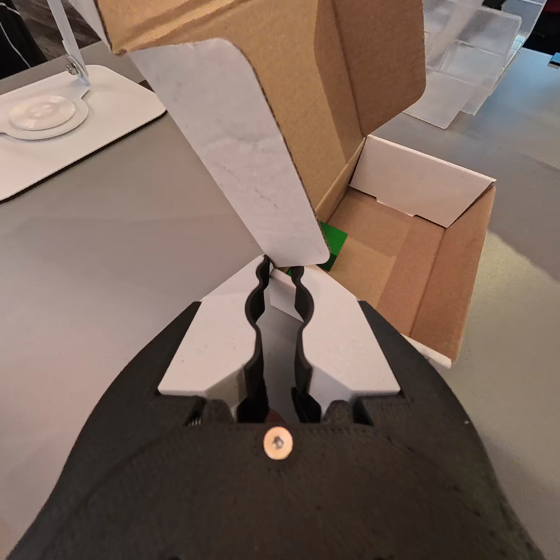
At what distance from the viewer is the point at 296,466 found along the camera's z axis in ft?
0.150

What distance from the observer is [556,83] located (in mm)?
373

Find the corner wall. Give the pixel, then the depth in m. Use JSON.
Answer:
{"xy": [281, 297], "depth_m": 0.155}

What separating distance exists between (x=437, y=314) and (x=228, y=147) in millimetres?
159

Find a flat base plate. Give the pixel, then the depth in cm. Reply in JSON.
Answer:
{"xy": [60, 106], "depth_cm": 26.7}

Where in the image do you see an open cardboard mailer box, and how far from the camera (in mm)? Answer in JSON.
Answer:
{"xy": [436, 272], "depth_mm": 190}

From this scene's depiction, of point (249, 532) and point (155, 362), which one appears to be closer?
point (249, 532)

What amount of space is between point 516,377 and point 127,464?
0.235 metres

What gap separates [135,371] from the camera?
0.223ft

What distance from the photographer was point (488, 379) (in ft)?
0.544

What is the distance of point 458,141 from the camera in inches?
11.50

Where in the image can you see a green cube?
[334, 242]

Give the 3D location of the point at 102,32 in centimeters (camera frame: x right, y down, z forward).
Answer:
(-5.3, -7.4, 7.0)

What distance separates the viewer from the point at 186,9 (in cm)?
8.6

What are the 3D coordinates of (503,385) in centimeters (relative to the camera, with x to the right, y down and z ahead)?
(15.6, 7.4, 16.4)

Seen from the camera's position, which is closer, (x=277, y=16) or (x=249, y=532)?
(x=249, y=532)

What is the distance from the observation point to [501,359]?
0.172m

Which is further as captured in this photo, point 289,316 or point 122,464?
point 289,316

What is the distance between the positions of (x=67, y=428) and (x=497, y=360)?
290mm

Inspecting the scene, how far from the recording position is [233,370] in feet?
0.222

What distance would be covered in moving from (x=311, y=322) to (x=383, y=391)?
1.20 inches
